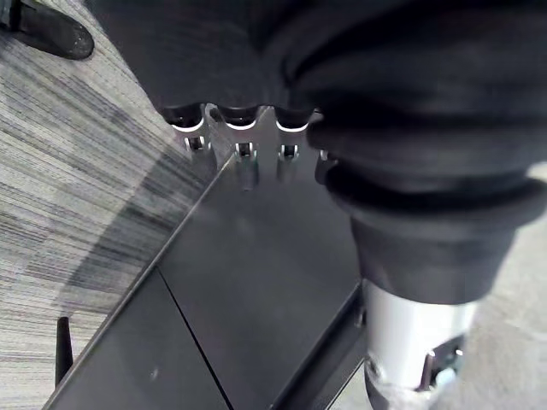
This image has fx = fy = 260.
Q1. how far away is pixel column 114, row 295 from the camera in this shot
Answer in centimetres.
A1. 68.9

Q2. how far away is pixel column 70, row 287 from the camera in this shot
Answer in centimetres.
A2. 61.3

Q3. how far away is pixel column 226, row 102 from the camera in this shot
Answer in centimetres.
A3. 7.0

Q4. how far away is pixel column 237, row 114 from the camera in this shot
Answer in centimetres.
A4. 13.4

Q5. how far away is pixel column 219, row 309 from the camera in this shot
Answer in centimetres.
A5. 34.2

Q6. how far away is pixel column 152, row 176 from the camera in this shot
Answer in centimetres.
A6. 61.0

